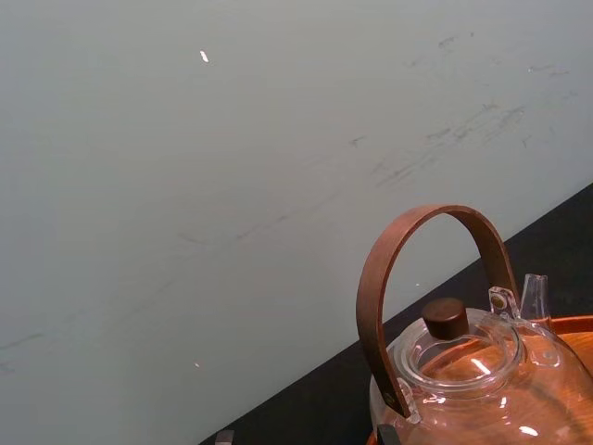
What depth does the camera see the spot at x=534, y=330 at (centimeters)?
21.2 centimeters
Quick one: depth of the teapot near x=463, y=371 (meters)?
0.206 meters
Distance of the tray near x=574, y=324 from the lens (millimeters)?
266 millimeters
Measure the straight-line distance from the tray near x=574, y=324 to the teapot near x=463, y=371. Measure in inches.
4.9 inches
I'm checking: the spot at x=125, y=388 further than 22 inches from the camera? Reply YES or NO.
NO
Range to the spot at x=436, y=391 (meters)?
0.203 meters
